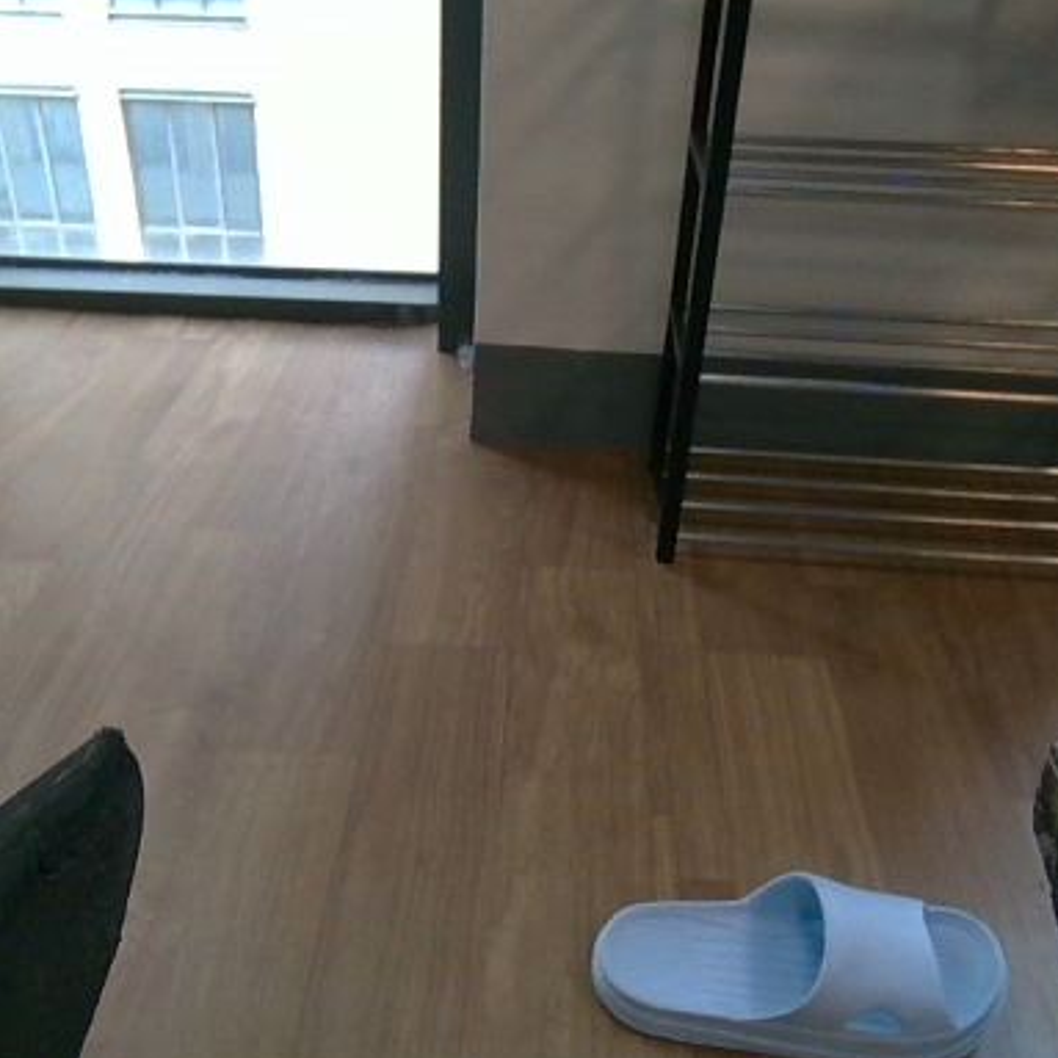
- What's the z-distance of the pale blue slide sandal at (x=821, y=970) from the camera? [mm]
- 603 mm
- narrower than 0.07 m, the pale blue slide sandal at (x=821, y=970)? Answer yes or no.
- no
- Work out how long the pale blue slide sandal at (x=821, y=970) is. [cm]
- 22.7 cm
